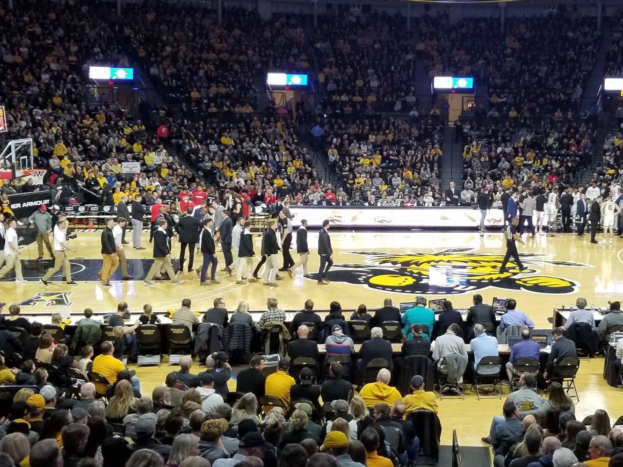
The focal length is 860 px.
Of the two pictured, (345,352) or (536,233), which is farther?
(536,233)

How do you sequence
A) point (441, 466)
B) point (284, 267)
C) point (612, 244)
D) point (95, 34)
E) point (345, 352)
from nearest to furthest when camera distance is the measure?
point (441, 466) < point (345, 352) < point (284, 267) < point (612, 244) < point (95, 34)

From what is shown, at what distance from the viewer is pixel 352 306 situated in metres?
20.1

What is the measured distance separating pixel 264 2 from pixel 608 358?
3948 cm

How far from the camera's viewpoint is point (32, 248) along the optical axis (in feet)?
92.8

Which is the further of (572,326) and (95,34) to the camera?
(95,34)

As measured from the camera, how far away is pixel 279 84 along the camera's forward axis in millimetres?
46180

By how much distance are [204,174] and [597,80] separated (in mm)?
22304

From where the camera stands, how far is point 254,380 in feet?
38.1

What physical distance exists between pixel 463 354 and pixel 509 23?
38.7 meters

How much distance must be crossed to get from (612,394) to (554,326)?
10.4ft

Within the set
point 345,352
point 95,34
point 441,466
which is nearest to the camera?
point 441,466

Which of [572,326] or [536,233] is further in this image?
[536,233]

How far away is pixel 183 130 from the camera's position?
4337cm

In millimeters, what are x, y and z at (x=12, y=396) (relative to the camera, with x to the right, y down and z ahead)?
(-3327, 1831, 10176)

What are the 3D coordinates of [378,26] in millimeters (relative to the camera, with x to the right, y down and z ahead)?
(3843, -11886, 49507)

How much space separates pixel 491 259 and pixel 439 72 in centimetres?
2294

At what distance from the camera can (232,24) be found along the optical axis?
48502 millimetres

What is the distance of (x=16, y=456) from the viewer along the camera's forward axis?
7.18 m

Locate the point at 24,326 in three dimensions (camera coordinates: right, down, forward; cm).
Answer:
(-477, 156, 1515)

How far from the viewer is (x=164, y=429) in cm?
852

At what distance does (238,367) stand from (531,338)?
545 cm

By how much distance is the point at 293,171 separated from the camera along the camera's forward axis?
134 feet
